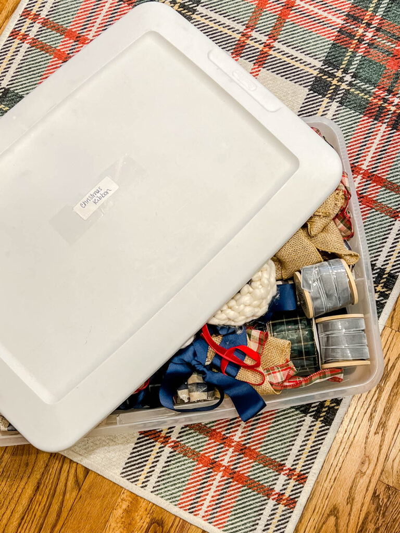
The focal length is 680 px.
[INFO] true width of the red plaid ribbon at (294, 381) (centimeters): 4.1
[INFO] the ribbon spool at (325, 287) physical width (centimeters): 8.6
